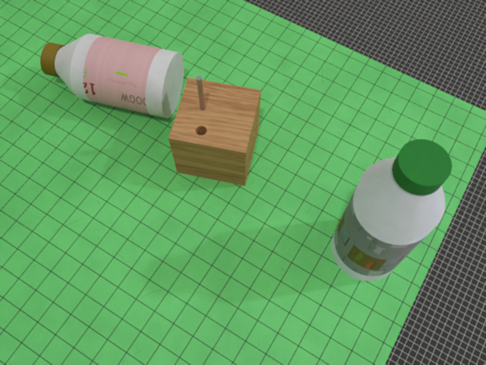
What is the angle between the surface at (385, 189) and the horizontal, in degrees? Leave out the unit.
63
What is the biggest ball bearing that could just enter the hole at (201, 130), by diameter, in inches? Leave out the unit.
0.4
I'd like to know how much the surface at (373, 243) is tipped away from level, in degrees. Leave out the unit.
90
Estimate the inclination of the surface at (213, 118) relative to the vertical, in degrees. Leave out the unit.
90
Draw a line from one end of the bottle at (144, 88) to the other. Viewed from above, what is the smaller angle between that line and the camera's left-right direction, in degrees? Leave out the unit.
15
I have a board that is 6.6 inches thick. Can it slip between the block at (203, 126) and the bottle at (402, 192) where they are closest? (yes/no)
no
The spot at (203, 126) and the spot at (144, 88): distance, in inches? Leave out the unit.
2.7
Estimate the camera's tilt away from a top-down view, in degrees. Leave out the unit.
26
